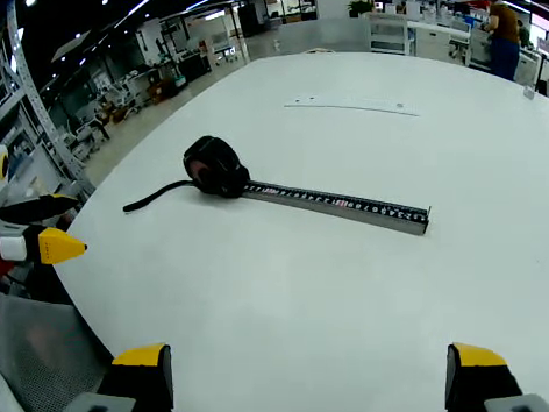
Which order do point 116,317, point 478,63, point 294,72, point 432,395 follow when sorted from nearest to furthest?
point 432,395
point 116,317
point 294,72
point 478,63

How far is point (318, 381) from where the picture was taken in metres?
0.169

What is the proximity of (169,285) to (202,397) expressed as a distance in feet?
0.475

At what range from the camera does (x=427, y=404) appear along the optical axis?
124mm

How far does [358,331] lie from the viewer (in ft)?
0.625

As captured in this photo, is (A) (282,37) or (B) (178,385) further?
(A) (282,37)

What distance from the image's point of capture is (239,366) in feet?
0.641

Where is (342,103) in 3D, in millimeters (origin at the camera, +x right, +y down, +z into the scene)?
(142, -232, 499)

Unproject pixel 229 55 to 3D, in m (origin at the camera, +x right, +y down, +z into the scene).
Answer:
(-1.162, -3.520, 4.947)

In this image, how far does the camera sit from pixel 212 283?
0.877 ft

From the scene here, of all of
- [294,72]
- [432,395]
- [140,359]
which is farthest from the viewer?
[294,72]

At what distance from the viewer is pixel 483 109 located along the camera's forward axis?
1.321 feet

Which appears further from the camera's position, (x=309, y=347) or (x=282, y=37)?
(x=282, y=37)

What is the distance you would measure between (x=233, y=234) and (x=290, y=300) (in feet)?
0.390

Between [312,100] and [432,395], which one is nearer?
[432,395]

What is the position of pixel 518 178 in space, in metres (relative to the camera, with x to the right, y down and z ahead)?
(0.382, -0.060, 0.248)

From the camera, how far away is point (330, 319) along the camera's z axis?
0.206 metres

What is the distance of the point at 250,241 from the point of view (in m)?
0.294

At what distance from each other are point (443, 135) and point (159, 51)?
18.715 feet

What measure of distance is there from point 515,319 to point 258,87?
797 millimetres

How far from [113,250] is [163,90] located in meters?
4.883

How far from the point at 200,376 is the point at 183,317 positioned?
72mm

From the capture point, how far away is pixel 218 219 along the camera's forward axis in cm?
33.6
